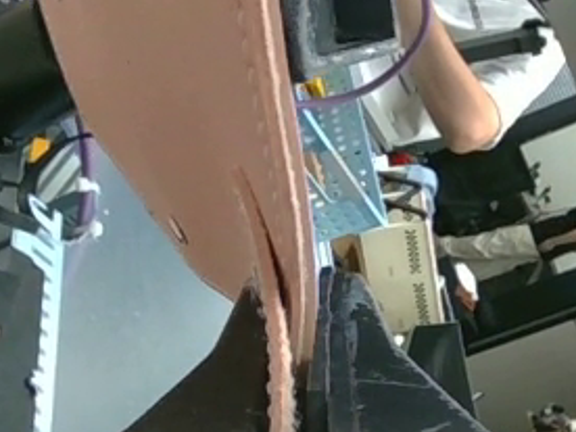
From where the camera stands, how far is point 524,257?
4231 millimetres

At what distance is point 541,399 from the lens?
14.462ft

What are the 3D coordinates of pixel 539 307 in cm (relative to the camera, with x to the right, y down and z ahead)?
(117.8, 42.7, 421.1)

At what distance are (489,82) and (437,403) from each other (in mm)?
1416

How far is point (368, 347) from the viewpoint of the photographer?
11.3 centimetres

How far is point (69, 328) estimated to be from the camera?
1.572 ft

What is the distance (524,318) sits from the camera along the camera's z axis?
420.9cm

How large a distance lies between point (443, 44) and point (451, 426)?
1.312m

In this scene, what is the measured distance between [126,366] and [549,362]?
13.306ft

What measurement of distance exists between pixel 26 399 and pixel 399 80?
108.9 cm

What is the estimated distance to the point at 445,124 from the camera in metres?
1.405

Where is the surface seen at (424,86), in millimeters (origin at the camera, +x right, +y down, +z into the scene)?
(211, -200, 1380)

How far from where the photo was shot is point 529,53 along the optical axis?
1492 mm

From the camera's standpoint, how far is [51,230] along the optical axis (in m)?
0.495

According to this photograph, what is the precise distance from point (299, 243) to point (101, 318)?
0.420 m

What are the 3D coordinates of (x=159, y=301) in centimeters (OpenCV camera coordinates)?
(-8.3, 5.5, 59.0)

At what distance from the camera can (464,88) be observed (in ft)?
4.524
